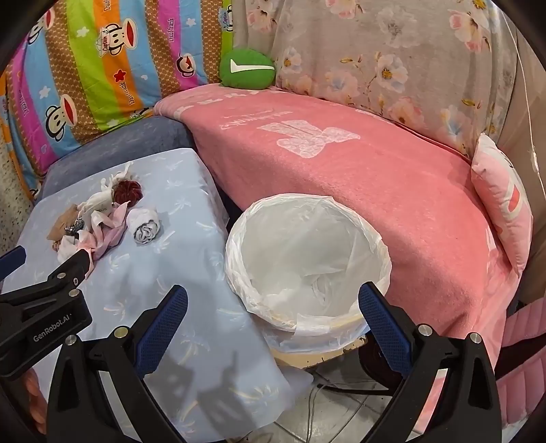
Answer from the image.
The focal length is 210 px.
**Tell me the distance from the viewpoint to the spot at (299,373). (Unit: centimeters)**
27.9 cm

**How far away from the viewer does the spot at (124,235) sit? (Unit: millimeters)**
313 mm

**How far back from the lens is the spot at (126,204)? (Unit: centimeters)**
32.9 cm

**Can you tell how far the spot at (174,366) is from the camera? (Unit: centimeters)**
18.6 cm

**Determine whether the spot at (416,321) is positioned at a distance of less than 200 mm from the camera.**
no

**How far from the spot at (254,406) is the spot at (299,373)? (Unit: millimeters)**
137 mm

